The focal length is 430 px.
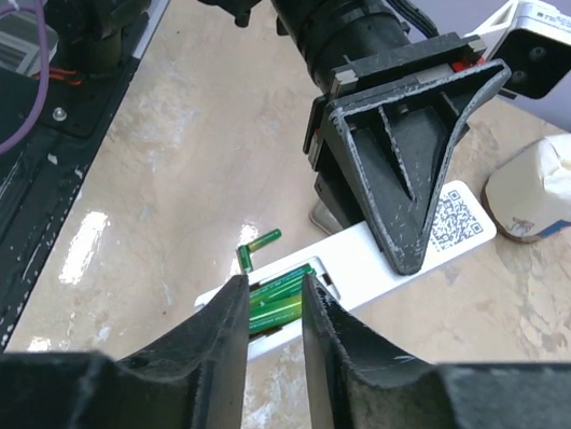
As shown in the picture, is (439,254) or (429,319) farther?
(429,319)

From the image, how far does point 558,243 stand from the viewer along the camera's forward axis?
2.116 feet

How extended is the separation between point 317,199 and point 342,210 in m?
0.29

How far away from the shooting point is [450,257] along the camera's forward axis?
199 millimetres

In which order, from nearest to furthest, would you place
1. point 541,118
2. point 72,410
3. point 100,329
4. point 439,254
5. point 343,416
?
point 72,410 → point 343,416 → point 439,254 → point 100,329 → point 541,118

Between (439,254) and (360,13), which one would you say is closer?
(439,254)

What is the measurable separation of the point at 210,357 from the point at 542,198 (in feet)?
1.83

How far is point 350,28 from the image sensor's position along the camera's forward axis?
0.768 feet

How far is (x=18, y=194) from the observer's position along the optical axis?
1.325 feet

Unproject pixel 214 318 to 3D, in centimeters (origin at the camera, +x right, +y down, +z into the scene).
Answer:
(-1.7, 2.5, 10.0)

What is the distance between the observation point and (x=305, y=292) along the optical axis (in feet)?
0.45

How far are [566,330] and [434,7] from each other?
0.51 meters

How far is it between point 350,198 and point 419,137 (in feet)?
0.15

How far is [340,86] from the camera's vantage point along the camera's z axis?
0.647 feet

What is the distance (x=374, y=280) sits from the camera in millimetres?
192

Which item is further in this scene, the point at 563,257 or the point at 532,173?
the point at 563,257

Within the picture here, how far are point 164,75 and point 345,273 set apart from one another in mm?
417

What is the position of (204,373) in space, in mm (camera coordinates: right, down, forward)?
(-13, 26, 68)

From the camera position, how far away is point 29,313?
0.37 metres

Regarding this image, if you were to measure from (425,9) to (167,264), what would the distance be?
540 mm

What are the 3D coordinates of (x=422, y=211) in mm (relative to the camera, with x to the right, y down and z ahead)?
(64, -1, 200)

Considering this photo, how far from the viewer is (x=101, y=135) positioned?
1.504 ft

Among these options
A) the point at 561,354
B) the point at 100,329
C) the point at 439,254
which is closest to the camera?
the point at 439,254
